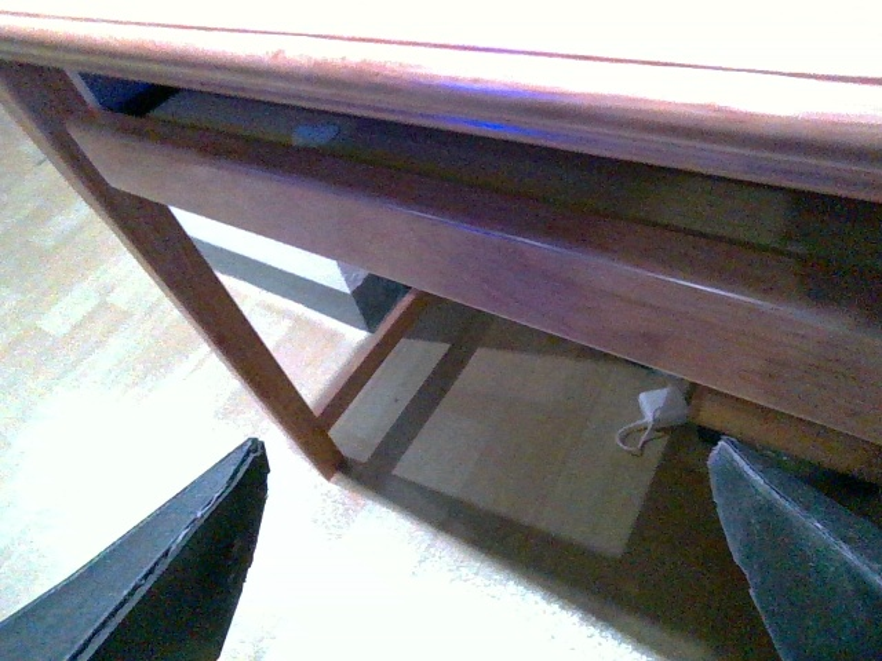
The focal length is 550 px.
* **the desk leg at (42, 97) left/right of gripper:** Left
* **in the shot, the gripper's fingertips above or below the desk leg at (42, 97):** Below
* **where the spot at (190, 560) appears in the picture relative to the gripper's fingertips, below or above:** Below
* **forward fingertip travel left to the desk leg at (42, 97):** 32.0 centimeters
